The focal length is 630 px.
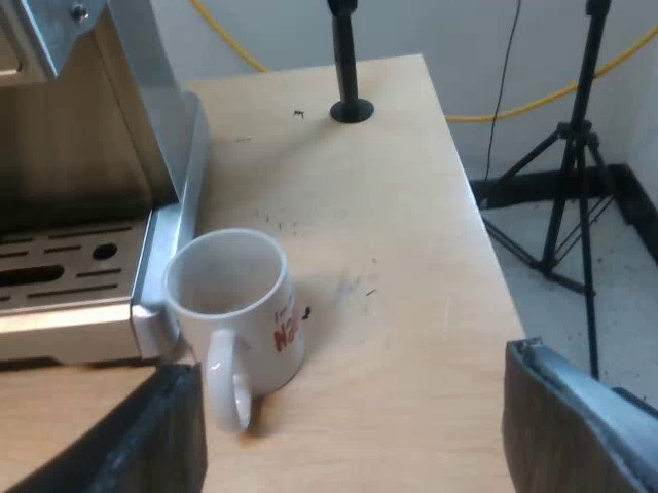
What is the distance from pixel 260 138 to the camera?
697 mm

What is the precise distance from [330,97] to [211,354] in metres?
0.445

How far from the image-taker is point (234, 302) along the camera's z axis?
48.5 cm

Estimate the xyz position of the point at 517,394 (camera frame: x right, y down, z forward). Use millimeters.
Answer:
(31, 24, 108)

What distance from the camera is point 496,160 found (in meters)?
1.541

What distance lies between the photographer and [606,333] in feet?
4.659

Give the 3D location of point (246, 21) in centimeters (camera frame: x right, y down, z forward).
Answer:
(-17.8, -45.9, 122.2)

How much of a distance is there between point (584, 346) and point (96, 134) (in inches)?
46.75

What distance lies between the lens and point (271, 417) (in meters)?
0.443

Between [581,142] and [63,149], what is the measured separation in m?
1.023

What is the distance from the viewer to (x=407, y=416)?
435 millimetres

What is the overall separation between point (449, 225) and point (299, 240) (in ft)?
0.451

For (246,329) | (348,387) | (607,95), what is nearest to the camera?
(246,329)

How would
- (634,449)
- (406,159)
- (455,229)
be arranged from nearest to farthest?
(634,449) → (455,229) → (406,159)

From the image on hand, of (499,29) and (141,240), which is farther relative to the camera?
(499,29)

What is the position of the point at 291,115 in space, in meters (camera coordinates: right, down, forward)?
(-0.054, -0.165, 0.725)

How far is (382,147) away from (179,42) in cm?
75.8

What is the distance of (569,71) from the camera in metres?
1.359

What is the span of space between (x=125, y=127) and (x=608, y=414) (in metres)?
0.467

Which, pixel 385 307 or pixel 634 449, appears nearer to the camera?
pixel 634 449

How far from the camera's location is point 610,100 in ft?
4.896

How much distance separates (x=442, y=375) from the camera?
17.97 inches

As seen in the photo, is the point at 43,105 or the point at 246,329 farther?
the point at 43,105
